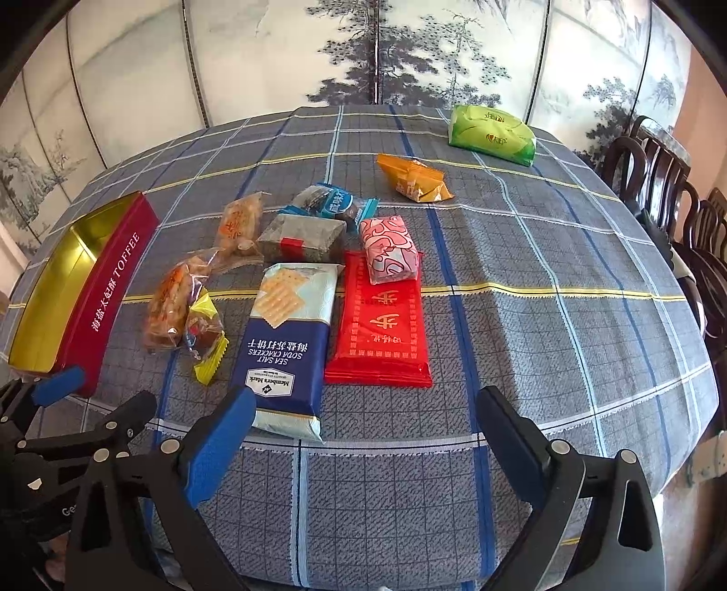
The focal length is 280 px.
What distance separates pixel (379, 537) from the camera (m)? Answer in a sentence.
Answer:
Pixel (379, 537) appears at a camera distance of 0.113 m.
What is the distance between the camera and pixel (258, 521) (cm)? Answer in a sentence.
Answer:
From the lens, pixel (258, 521) is about 11.5 cm away.
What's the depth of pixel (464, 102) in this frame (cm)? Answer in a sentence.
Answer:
Pixel (464, 102) sits 59.5 cm from the camera.
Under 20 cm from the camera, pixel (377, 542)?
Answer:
yes
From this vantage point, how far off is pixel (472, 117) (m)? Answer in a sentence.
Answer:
From the viewpoint of this photo, pixel (472, 117) is 0.320 m away.
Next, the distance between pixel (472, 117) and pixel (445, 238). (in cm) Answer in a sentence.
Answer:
The vector from pixel (472, 117) to pixel (445, 238) has a length of 24.9 cm.
